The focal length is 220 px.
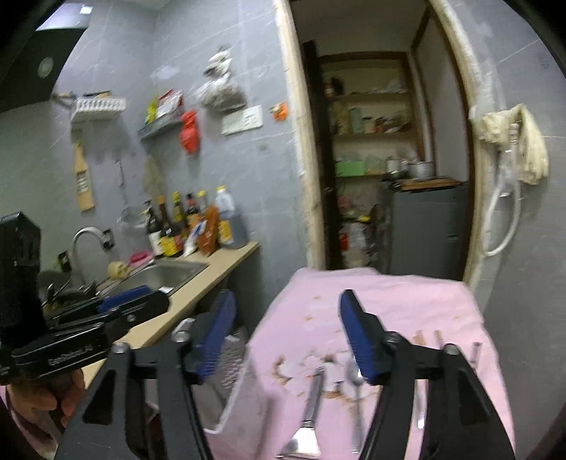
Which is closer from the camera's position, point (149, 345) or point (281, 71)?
point (149, 345)

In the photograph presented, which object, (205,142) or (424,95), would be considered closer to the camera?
(205,142)

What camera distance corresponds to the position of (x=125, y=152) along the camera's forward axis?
0.756 m

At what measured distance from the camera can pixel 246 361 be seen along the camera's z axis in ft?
0.668

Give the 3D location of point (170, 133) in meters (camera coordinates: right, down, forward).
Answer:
(-0.565, -0.518, 0.878)

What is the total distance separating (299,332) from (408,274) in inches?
38.67

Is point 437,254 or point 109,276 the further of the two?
point 437,254

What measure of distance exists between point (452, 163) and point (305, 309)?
141.0 cm

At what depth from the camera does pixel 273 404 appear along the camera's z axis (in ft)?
0.831

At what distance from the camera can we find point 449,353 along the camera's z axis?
6.2cm

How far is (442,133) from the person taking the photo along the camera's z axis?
3.781 feet

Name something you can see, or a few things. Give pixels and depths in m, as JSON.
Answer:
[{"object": "chopsticks", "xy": [438, 335], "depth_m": 0.305}, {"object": "flat metal utensil", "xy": [313, 399], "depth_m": 0.252}, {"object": "spoon", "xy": [356, 382], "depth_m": 0.268}, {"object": "caddy", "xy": [233, 368], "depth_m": 0.188}]

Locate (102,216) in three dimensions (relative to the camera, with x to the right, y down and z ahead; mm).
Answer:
(-772, -96, 679)

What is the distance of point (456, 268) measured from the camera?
0.986 m

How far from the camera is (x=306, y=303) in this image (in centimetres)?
47.1

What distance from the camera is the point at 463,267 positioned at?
2.381 ft

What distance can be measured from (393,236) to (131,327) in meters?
1.170

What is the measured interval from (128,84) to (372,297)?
1.359 meters
